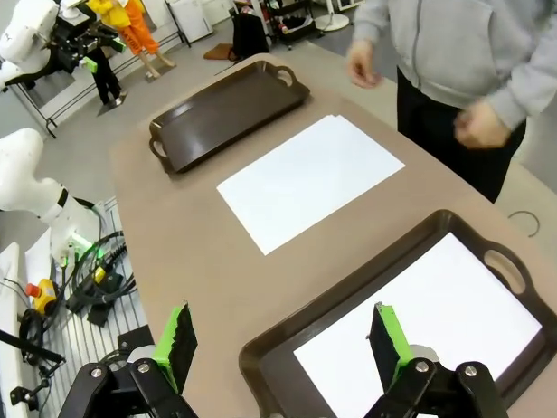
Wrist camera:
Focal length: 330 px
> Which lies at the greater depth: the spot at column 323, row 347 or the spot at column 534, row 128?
The spot at column 534, row 128, by depth.
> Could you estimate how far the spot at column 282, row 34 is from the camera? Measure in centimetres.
278 cm.
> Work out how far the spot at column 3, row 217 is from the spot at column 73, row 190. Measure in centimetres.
About 139 cm, straight-line.
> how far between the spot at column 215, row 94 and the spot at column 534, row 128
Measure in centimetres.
My estimate is 191 cm.
